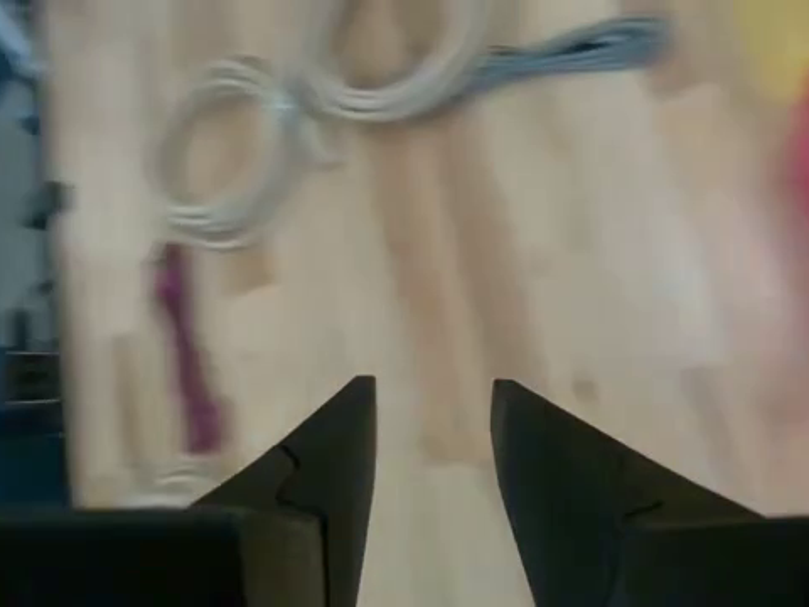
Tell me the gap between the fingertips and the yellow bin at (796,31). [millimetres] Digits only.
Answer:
309
